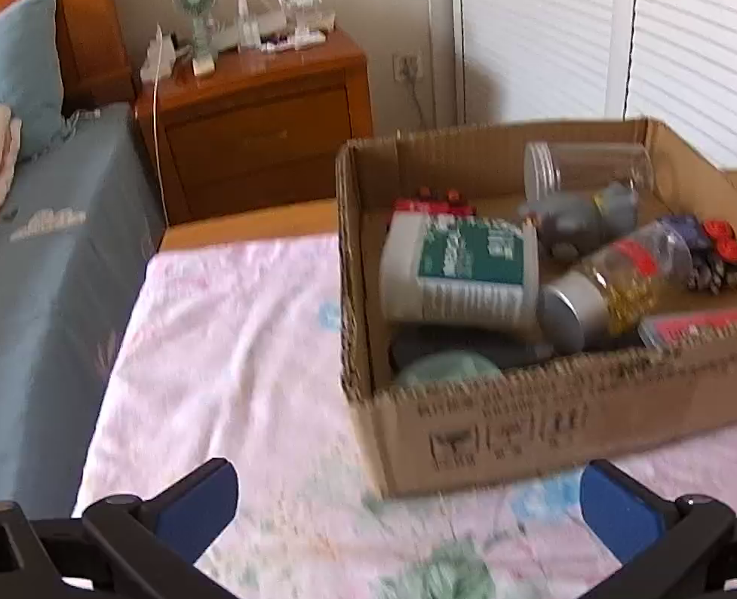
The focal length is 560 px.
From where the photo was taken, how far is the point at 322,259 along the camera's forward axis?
412 millimetres

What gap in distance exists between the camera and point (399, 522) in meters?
0.25

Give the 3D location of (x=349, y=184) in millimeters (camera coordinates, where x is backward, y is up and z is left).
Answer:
(-361, 75, 13)

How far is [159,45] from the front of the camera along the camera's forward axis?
3.583ft

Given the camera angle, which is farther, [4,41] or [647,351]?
[4,41]

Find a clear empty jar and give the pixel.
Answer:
[590,170]

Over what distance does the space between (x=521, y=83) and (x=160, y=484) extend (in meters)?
1.12

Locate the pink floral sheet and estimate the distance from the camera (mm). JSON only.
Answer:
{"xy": [265, 354], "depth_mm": 345}

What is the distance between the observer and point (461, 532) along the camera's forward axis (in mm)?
239

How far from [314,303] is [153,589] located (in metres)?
0.31

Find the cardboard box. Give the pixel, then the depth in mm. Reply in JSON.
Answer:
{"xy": [605, 422], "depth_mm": 230}

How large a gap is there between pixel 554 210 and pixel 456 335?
4.04 inches

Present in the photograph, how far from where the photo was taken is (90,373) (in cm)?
60.6

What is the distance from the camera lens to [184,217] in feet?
3.84

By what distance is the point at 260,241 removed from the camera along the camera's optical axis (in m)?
0.44

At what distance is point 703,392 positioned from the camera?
0.23m

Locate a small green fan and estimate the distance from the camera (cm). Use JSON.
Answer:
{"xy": [195, 4], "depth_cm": 108.4}

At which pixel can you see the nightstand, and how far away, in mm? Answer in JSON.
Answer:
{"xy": [258, 121], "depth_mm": 1079}

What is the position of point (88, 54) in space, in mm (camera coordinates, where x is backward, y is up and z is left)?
(-1054, 546, 626)

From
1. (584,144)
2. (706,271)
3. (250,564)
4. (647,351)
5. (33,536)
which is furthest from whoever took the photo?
(584,144)

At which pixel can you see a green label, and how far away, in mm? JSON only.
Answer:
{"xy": [462, 271], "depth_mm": 284}

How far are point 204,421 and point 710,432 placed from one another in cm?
28.2

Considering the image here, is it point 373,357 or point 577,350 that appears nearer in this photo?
point 577,350
